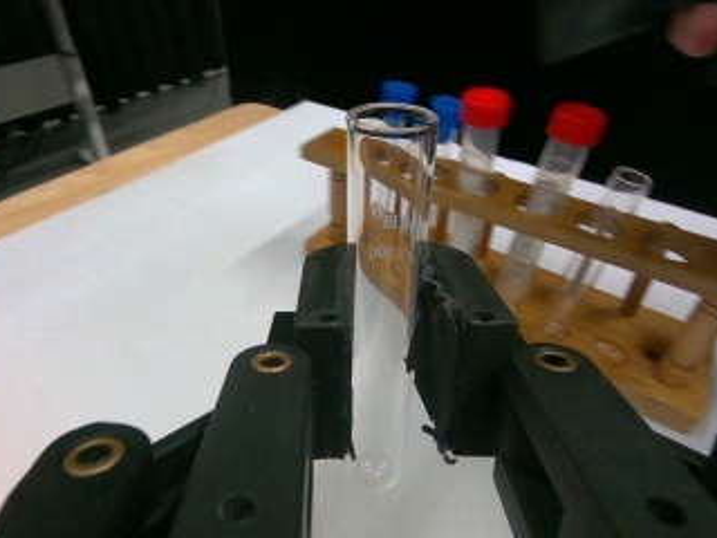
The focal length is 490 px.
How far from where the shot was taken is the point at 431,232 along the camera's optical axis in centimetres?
32.9

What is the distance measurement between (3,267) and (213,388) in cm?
19.4

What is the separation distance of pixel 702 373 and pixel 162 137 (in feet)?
1.72

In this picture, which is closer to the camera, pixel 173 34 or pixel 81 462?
pixel 81 462

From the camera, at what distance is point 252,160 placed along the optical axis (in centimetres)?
45.6

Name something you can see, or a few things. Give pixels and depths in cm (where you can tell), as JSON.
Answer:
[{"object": "clear tube", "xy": [388, 281]}, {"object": "wooden rack", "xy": [581, 243], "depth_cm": 22.5}]

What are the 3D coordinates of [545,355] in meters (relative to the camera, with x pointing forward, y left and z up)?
(0.076, -0.029, -0.013)

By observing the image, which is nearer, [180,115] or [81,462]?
[81,462]

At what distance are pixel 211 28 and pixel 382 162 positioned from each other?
2.60 meters

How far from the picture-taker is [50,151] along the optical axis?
179.3cm

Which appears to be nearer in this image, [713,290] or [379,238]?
[379,238]

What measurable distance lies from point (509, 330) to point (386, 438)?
0.04 meters

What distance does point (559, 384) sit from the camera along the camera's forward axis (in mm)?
69

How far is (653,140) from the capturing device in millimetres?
717

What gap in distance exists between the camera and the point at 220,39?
2.36m

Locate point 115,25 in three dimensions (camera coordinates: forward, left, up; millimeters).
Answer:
(1934, 993, 992)

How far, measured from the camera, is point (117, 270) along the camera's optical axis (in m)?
0.33

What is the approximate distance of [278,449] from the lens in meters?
0.06
